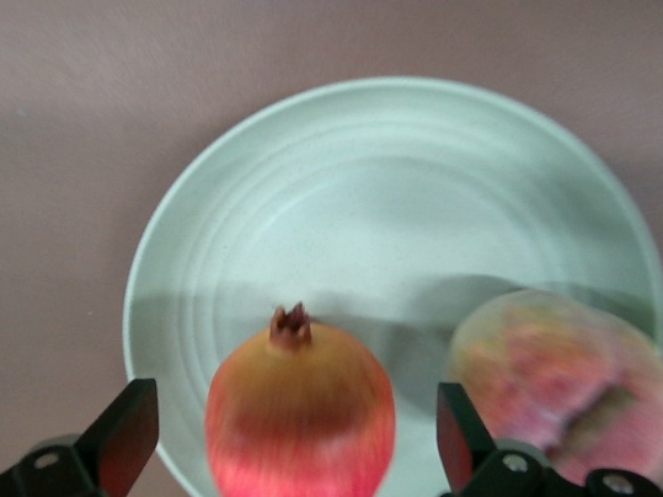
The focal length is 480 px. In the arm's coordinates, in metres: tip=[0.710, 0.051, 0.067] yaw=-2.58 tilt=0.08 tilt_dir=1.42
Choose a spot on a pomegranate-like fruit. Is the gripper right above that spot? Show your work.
Pomegranate-like fruit: pixel (300, 420)
Going straight down, the gripper lands at: (301, 392)
Offset right in the image ≈ 0.001 m
Offset up in the image ≈ -0.004 m
Image right, in the arm's axes = (cos(yaw), sin(yaw)) = (cos(-2.58), sin(-2.58)) = (-0.846, -0.533)
Image up, in the arm's axes = (-sin(yaw), cos(yaw)) = (0.533, -0.846)
Move = offset right × image right + offset up × image up = 0.001 × (-0.846, -0.533) + (-0.004) × (0.533, -0.846) = (-0.003, 0.003) m
Target = tip + move = (0.710, 0.051) + (-0.003, 0.003) = (0.707, 0.054) m
Distance to move = √((-0.003)² + 0.003²) = 0.004 m
Lined up (within 0.02 m)? 0.004 < 0.02, so yes
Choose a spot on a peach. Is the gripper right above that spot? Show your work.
Peach: pixel (560, 378)
Going straight down, the gripper lands at: (301, 392)
Offset right in the image ≈ 0.088 m
Offset up in the image ≈ 0.006 m
Image right, in the arm's axes = (cos(yaw), sin(yaw)) = (cos(-2.58), sin(-2.58)) = (-0.846, -0.533)
Image up, in the arm's axes = (-sin(yaw), cos(yaw)) = (0.533, -0.846)
Move = offset right × image right + offset up × image up = 0.088 × (-0.846, -0.533) + 0.006 × (0.533, -0.846) = (-0.071, -0.052) m
Target = tip + move = (0.710, 0.051) + (-0.071, -0.052) = (0.639, -0.001) m
Distance to move = √((-0.071)² + (-0.052)²) = 0.088 m
Lined up (within 0.02 m)? 0.088 ≥ 0.02, so no
